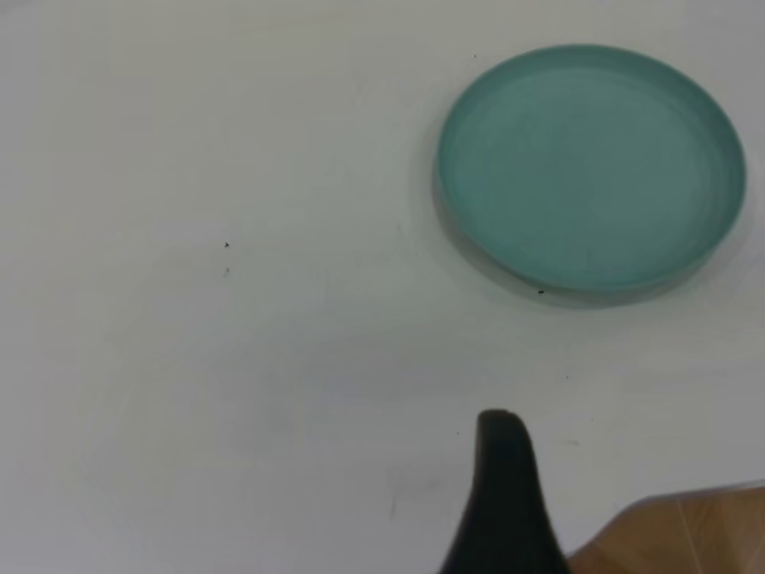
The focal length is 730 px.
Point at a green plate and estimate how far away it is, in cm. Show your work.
Location: (593, 172)
Endpoints: (440, 143), (742, 193)
Size in the image = sqrt((742 - 440)**2 + (193 - 143)**2) = 306 px
Physical size ~ 20.2 cm
Depth = focal length * physical size / size in the image = 730 * 20.2 / 306 = 48.2 cm
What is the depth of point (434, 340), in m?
0.464
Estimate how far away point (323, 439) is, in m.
0.439
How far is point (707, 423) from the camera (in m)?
0.431
